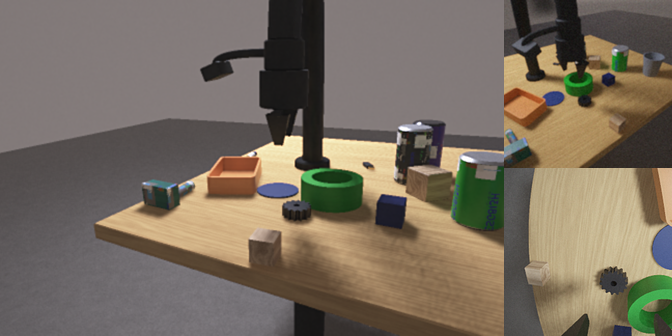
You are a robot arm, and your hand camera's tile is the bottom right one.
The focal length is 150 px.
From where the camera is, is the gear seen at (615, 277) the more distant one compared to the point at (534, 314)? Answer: No
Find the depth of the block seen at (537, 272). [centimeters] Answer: 25.9 cm from the camera.
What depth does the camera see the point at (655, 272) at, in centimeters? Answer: 24.1 cm or so.
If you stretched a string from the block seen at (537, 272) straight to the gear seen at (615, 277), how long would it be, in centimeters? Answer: That's roughly 14.0 cm.
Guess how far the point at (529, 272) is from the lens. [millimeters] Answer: 264 mm.
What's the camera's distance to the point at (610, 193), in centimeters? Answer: The point at (610, 193) sits about 21.4 cm away.
